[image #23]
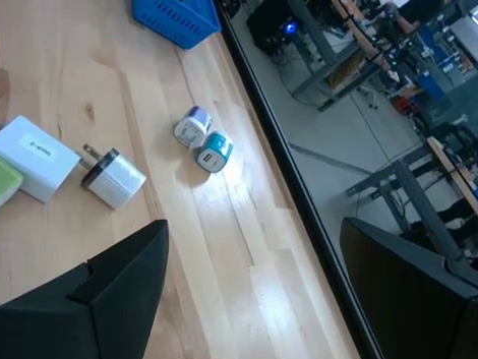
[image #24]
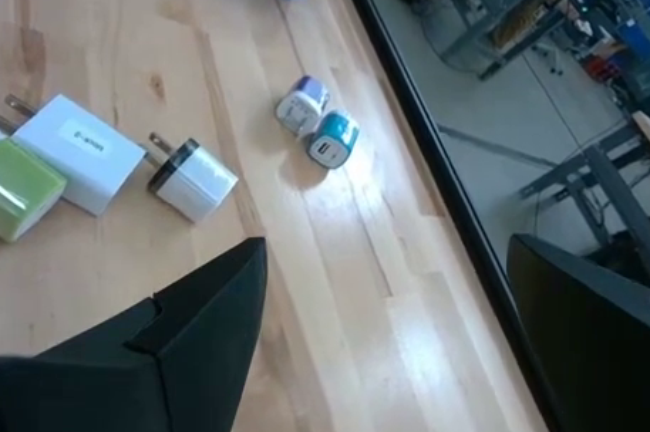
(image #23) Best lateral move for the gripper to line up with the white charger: left.
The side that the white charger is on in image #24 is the left.
